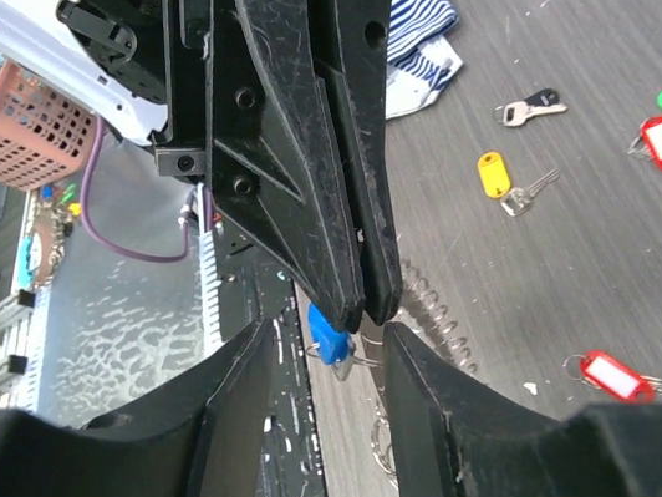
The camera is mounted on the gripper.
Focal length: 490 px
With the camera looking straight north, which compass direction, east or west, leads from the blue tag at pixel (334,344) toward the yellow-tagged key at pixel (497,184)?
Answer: East.
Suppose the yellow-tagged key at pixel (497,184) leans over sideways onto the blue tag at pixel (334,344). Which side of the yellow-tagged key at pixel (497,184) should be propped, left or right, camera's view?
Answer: Left.
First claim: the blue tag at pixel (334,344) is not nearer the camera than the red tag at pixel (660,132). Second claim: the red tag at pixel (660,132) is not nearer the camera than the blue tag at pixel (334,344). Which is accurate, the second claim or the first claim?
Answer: The second claim.
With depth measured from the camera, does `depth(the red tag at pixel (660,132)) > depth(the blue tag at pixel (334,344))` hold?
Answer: Yes.
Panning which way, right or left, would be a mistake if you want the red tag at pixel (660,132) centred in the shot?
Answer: Left.
